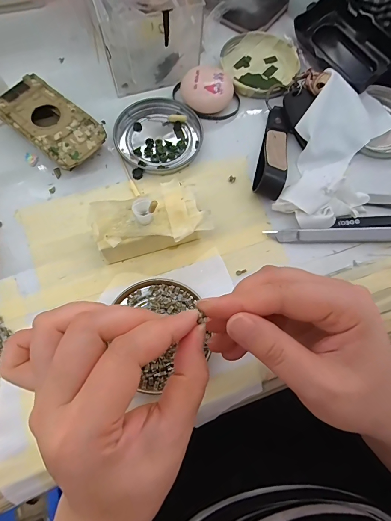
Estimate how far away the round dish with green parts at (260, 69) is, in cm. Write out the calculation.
Edges: (220, 64), (300, 64)
Real size ≈ 8.2 cm
Apparent size = 300 - 220 = 80 px
Focal length ≈ 320 px
Distance from the camera = focal length * real size / apparent size = 320 * 8.2 / 80 = 32.8 cm
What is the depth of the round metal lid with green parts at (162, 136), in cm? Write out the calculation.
Edges: (112, 136), (203, 136)
Real size ≈ 8.4 cm
Apparent size = 203 - 112 = 91 px
Distance from the camera = focal length * real size / apparent size = 320 * 8.4 / 91 = 29.5 cm
